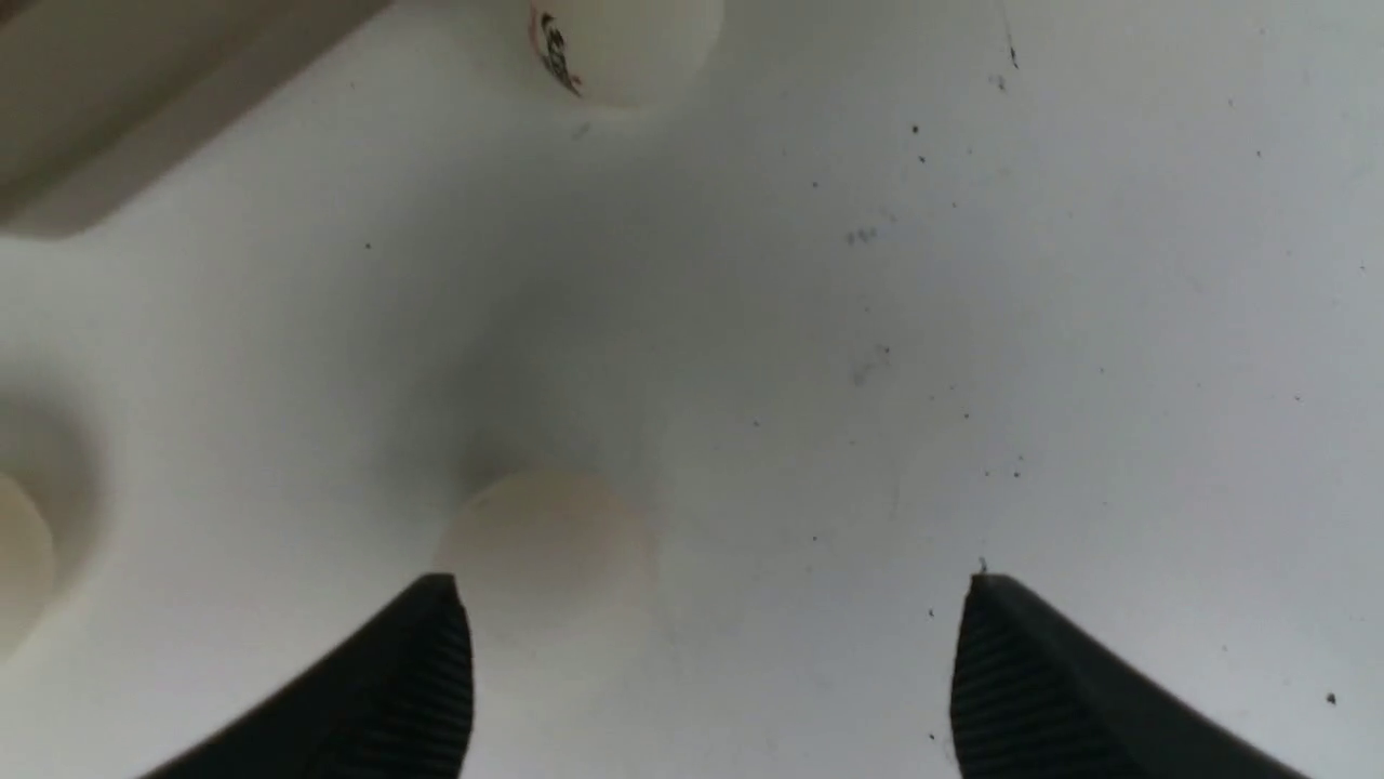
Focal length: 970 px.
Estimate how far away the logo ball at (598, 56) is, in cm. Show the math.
Physical size ≈ 3.4 cm
Endpoints: (533, 56), (708, 56)
Size in pixels = 708 - 533 = 175 px
Distance from the camera = focal length · physical size / size in pixels = 970 · 3.4 / 175 = 18.8 cm
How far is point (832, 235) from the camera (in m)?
0.22
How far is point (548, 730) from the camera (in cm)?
18.8
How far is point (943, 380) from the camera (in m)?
0.22
